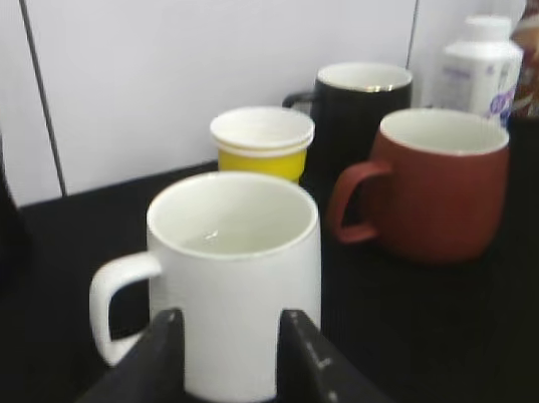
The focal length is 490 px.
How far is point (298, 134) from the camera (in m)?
0.35
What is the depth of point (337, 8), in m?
0.50
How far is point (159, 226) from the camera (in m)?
0.24
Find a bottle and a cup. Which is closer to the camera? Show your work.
Bottle: pixel (482, 63), depth ≈ 46.1 cm
Cup: pixel (433, 176), depth ≈ 30.8 cm
Comparison: 30.8 < 46.1
Closer: cup
